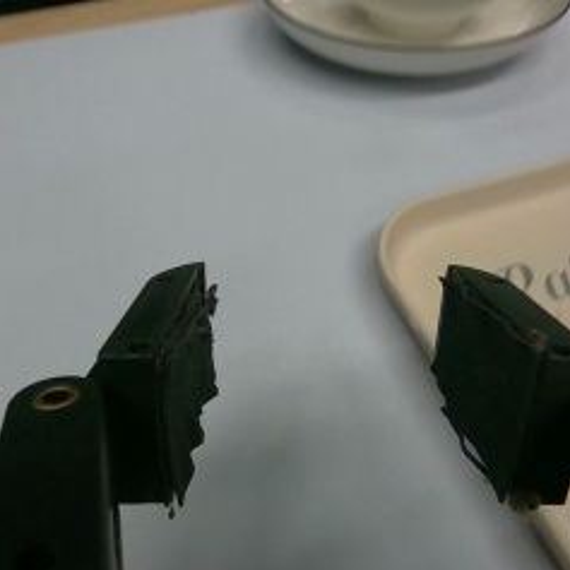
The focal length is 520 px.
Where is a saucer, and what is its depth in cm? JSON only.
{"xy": [417, 54], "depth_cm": 25.7}
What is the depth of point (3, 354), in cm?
18.6
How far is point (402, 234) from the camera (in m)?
0.209
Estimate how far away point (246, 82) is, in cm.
29.9
